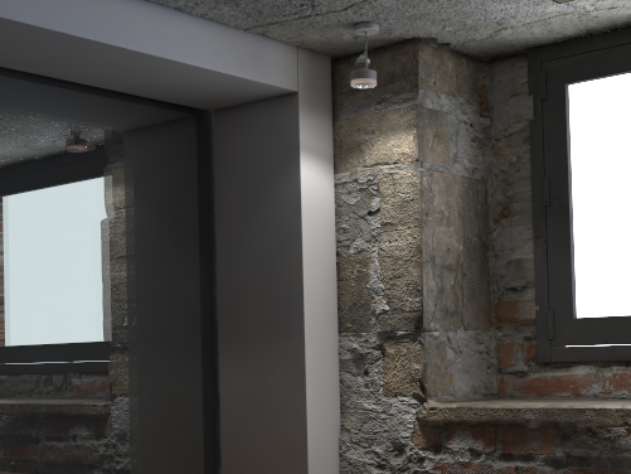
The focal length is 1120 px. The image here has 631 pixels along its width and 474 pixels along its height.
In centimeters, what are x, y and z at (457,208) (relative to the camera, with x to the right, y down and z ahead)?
(43, -8, 339)

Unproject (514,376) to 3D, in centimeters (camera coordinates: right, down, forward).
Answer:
(62, 43, 344)

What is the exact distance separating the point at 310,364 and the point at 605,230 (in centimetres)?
96

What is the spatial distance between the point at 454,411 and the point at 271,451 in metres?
0.61

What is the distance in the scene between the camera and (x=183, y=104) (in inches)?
138

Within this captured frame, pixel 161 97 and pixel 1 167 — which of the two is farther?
pixel 161 97

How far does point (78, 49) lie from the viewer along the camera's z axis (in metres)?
2.90

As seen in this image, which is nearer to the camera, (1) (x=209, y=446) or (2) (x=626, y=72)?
(2) (x=626, y=72)

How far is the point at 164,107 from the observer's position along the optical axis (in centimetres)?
349

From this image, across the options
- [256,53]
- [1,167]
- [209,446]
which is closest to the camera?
[1,167]

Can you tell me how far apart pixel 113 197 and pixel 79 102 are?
286mm

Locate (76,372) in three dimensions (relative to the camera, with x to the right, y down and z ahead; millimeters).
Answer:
(-675, 382, 3140)

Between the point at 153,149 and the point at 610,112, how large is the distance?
4.51 ft

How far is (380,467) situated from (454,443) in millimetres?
282

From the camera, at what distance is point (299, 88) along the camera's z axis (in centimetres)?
340

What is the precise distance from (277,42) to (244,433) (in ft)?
3.90

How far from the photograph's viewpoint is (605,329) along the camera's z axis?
10.7 ft

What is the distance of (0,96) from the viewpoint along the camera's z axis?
10.00ft

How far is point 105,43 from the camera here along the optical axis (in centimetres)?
285

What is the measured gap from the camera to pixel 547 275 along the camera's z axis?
339 cm

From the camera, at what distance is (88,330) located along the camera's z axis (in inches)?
126

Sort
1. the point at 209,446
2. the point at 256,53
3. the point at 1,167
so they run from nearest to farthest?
1. the point at 1,167
2. the point at 256,53
3. the point at 209,446

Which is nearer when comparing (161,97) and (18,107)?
(18,107)
